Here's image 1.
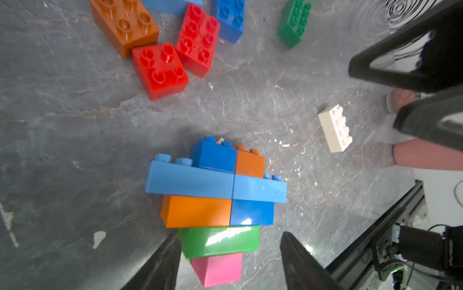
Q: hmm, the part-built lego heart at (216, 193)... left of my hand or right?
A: Left
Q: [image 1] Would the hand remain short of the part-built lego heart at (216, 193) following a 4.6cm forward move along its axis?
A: No
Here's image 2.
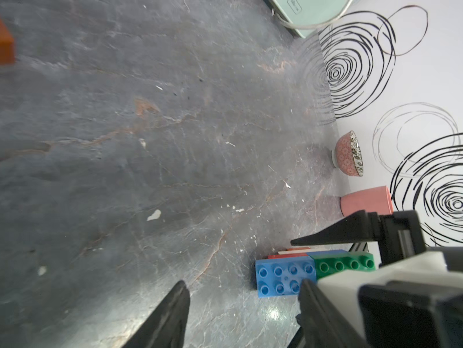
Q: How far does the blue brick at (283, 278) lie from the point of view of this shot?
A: 20.4cm
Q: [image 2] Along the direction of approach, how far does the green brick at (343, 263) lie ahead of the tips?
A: 7.5cm
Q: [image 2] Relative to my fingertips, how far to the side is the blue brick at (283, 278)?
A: Right: 4.3cm
